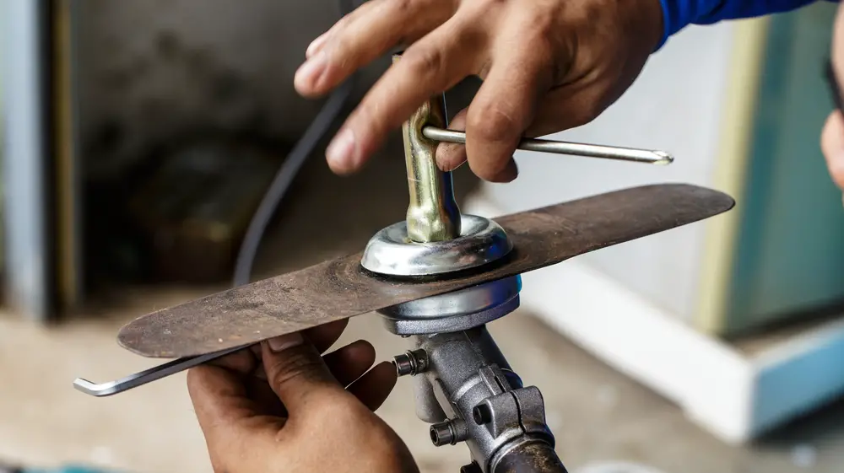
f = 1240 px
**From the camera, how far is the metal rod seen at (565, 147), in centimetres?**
57.8 centimetres.

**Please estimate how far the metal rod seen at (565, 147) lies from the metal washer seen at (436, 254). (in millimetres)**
84 millimetres.

